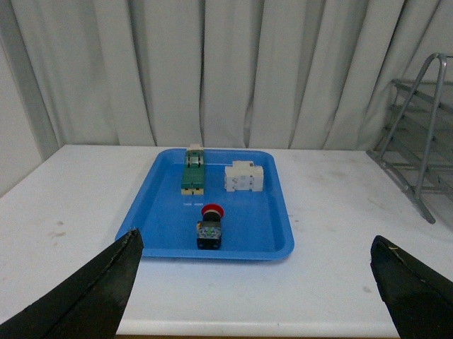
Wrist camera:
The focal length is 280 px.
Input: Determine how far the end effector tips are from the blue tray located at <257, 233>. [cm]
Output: My estimate: 38.1 centimetres.
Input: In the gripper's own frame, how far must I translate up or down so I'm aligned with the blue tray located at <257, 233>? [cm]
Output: It's 25.3 centimetres down.
